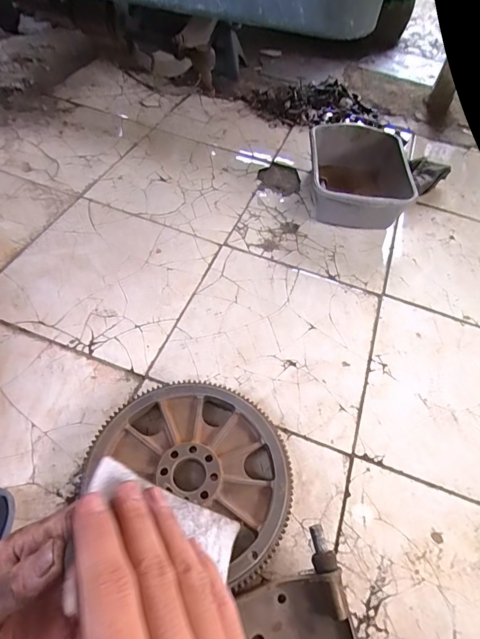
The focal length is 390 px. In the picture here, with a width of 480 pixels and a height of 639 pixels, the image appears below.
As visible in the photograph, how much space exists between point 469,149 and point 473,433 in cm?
103.7

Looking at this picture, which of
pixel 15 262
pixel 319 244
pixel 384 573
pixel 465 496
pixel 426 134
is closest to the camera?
pixel 384 573

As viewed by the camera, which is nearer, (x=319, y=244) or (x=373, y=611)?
(x=373, y=611)

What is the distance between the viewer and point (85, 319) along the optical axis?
0.80 metres

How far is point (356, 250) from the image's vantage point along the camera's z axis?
99.5 cm

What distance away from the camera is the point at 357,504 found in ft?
2.12

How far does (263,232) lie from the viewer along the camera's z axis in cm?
102.1

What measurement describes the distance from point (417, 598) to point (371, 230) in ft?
2.63

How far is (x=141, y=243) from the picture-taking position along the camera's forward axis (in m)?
0.95

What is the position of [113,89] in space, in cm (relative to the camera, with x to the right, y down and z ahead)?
(-41.5, -75.2, 128.1)

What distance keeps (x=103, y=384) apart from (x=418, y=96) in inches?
60.61

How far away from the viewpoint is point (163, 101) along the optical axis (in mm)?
1293

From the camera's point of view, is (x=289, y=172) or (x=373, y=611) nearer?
(x=373, y=611)

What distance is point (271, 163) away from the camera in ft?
3.96

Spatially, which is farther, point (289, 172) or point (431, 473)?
point (289, 172)

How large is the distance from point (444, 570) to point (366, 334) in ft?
1.42

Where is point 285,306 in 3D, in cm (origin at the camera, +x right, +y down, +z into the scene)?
(10.2, -2.9, 88.0)

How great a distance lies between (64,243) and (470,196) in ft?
3.75

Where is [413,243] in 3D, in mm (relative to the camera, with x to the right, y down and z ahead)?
(455, -200, 1029)

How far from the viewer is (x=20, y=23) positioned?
1.16 m

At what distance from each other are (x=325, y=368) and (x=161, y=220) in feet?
1.83

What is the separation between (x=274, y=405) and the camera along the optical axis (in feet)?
2.42

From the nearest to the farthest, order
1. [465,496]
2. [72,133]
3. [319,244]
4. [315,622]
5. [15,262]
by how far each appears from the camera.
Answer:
[315,622]
[465,496]
[15,262]
[319,244]
[72,133]
